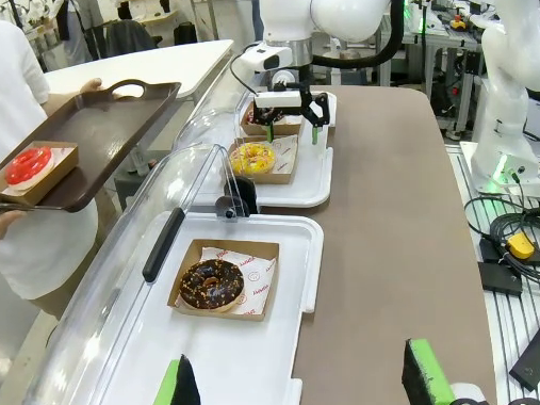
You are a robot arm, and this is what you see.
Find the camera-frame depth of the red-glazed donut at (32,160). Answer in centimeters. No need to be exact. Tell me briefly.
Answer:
Somewhere near 47 centimeters.
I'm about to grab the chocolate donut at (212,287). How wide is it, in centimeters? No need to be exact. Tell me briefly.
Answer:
roughly 9 centimeters
